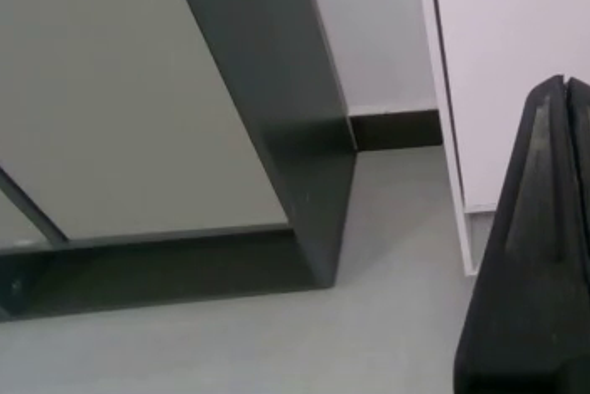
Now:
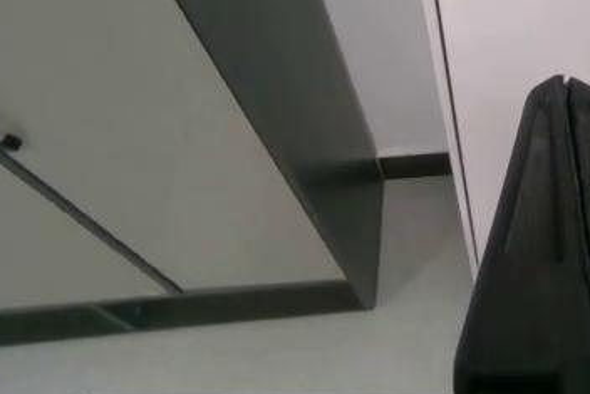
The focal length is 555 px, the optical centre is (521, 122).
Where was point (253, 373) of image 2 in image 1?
[164, 364]
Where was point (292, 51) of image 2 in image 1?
out of view
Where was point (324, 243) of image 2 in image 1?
[257, 146]
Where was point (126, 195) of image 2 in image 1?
out of view
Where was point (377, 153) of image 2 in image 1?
[349, 110]
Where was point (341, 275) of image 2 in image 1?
[284, 213]
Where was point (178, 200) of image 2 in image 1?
[45, 39]
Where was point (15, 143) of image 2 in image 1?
out of view
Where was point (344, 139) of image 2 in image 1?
[301, 46]
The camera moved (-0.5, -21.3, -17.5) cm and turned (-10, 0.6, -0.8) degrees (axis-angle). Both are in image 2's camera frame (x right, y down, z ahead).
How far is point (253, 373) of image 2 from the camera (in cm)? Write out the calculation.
Same point in image 1: (164, 364)
Lens distortion: small
Without the rotation = (164, 364) rotated by (10, -0.6, 0.8) degrees = (174, 252)
Disparity in y = 252 - 373 = -121 px
Pixels from centre = 252 - 122 = 130 px
Depth = (focal length * move down - pixels from centre * move ahead) / disparity = (555 * (-21.3) - 130 * (-17.5)) / (-121) = (-11821.5 - (-2275)) / (-121) = -9546.5 / (-121) = 78.9 cm
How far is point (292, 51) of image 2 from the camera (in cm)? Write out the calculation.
Same point in image 1: out of view, so can't triangulate
Estimated depth: about 57.2 cm
